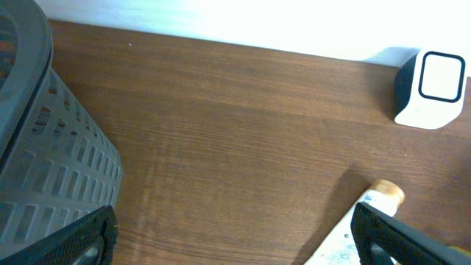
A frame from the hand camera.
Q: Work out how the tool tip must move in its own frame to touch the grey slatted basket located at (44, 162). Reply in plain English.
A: The hand-frame displacement from the fingertips to the grey slatted basket located at (44, 162) is 15.9 centimeters to the left, 3.6 centimeters down and 9.6 centimeters forward.
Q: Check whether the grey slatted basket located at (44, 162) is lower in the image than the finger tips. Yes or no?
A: No.
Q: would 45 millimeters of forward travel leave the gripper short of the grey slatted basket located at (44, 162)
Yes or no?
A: yes
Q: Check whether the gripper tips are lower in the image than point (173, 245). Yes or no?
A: No.
